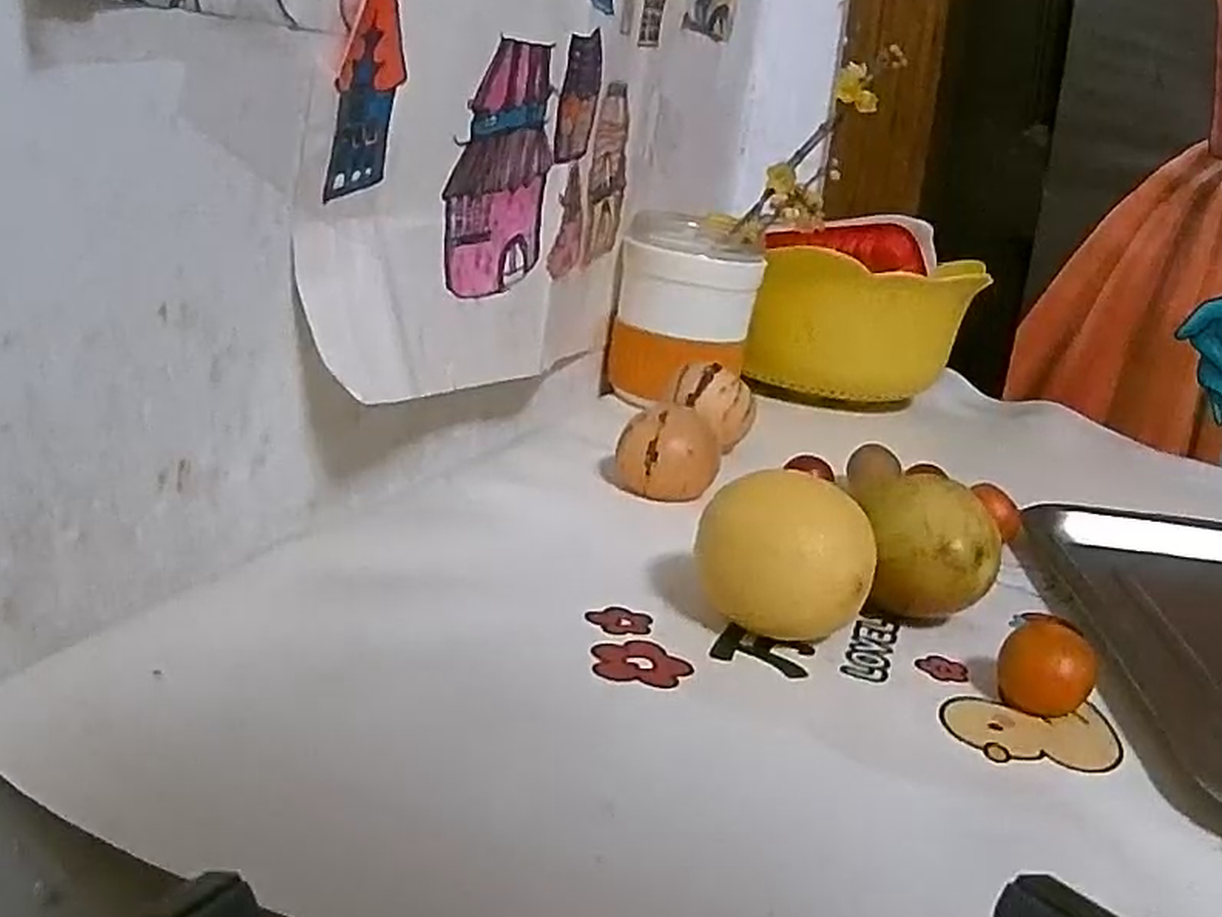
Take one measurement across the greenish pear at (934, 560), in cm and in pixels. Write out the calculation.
Physical size ≈ 5.1 cm
Edges: (918, 471), (944, 616)
Size in the image = √((944 - 918)² + (616 - 471)²) = 147 px
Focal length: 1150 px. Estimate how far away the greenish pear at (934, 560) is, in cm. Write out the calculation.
Distance from the camera = focal length × physical size / size in the image = 1150 × 5.1 / 147 = 39.9 cm
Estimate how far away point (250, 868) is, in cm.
22.5
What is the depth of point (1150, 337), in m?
1.009
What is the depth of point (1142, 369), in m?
1.023
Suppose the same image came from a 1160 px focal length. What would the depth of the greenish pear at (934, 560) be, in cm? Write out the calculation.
Distance from the camera = focal length × physical size / size in the image = 1160 × 5.1 / 147 = 40.2 cm
